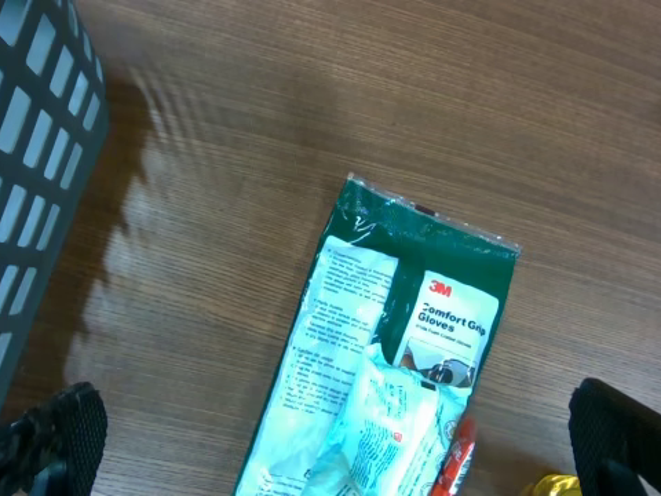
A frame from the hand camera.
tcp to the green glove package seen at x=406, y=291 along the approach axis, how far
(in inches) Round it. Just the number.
7
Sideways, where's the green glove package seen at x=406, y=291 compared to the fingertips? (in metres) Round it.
0.05 right
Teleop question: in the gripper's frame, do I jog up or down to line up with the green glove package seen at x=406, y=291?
down
